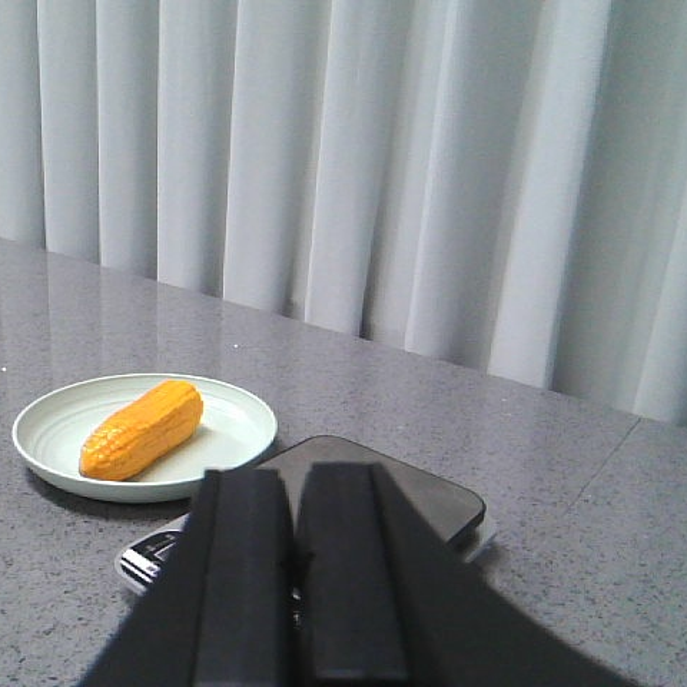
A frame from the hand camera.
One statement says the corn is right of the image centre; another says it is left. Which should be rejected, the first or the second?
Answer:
the first
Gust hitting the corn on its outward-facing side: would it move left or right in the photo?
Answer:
right
